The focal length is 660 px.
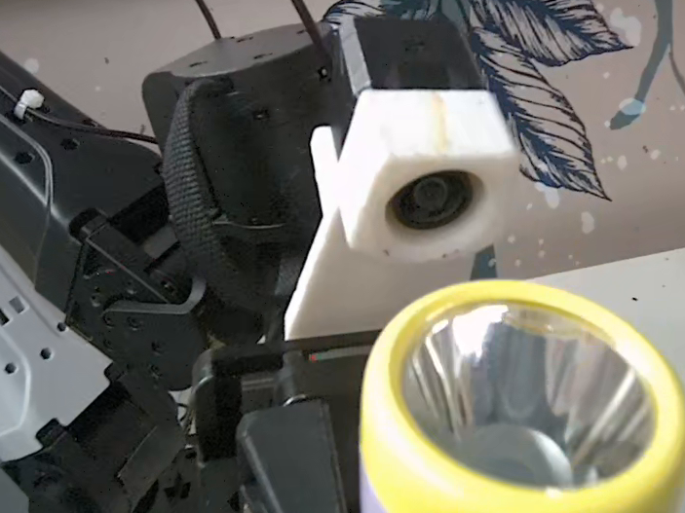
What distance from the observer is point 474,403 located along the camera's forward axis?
9.2 cm

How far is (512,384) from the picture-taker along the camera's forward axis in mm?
93

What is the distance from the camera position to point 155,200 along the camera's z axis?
11.99 inches

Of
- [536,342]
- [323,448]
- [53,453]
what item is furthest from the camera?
[53,453]

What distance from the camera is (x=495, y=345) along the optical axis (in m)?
0.095

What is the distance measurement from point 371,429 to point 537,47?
2.030 feet

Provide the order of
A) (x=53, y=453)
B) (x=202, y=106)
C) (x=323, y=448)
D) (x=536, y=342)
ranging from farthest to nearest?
(x=53, y=453), (x=202, y=106), (x=323, y=448), (x=536, y=342)

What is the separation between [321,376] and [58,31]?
0.563m

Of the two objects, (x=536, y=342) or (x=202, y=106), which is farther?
(x=202, y=106)

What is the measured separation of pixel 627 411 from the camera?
8.7 cm

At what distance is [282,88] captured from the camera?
0.217 m

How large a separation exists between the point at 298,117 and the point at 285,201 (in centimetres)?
2.7

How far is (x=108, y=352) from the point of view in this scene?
11.63 inches

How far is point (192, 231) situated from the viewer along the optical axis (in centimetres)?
24.6

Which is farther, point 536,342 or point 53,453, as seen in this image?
point 53,453

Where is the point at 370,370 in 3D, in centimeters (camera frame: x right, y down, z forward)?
(0.5, 1.5, 9.2)

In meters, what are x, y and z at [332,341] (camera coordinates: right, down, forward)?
(-0.001, 0.022, 0.186)

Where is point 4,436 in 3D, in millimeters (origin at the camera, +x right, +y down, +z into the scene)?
(-176, 89, 393)

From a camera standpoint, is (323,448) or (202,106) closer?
(323,448)

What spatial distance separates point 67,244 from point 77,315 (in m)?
0.032

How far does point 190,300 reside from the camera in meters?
0.268

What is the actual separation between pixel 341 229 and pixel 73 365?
30.0 cm
